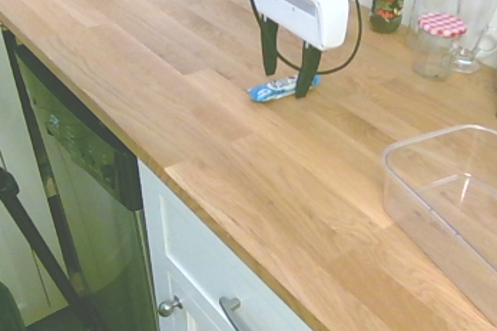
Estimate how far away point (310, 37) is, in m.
0.774
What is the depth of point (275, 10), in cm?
82.3
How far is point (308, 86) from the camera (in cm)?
84.7
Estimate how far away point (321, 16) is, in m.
0.735
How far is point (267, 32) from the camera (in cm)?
86.8
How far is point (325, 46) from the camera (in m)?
0.759
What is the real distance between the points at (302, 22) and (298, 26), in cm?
1.2
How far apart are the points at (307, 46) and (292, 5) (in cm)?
6.0
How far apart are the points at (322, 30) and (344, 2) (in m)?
0.048
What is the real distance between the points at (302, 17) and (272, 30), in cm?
10.2
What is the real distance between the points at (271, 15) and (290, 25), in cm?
4.9
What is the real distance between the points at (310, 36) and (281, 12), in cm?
7.3
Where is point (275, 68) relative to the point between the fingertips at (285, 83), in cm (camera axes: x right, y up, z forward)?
-1.8, 2.9, 2.3
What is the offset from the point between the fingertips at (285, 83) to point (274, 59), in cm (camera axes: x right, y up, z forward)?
-1.9, 4.1, 1.2
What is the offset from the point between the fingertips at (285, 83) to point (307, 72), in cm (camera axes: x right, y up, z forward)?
3.6, 0.7, -6.2
